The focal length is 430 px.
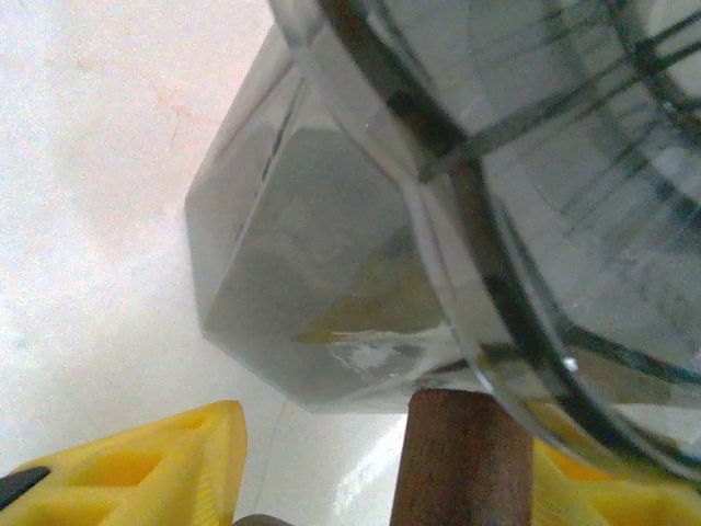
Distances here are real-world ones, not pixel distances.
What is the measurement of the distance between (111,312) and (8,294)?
2.2cm

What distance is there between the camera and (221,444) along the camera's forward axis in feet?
0.261

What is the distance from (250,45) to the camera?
5.61 inches

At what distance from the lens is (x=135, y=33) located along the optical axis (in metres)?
0.126

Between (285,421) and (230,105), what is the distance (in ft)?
0.314

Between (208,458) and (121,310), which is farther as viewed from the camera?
(121,310)

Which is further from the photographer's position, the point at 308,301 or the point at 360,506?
the point at 360,506

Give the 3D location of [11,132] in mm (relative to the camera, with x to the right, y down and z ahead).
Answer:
(-84, -32, 106)

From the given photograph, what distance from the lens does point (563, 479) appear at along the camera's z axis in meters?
0.060

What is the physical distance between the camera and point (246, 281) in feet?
0.303

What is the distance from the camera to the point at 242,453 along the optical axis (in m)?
0.093

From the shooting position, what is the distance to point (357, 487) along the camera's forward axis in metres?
0.122

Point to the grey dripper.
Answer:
[318,285]

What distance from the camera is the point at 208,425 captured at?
0.078 m

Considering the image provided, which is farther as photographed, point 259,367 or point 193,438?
point 259,367

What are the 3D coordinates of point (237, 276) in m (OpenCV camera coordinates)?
(-0.025, 0.003, 0.094)

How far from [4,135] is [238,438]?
0.306 ft

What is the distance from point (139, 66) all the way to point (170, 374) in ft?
0.290
